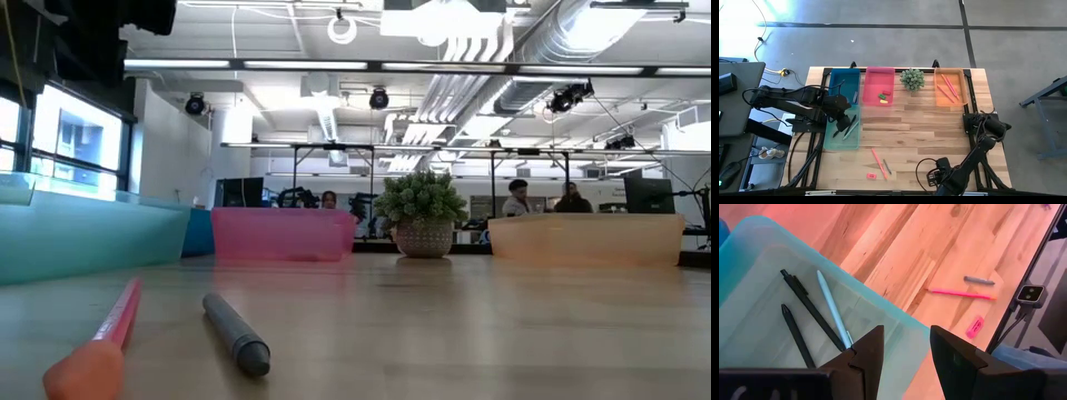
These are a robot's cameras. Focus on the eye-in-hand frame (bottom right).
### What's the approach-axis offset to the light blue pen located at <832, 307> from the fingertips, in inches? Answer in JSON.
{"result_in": 5.5}

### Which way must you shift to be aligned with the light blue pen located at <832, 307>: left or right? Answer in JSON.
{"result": "left"}

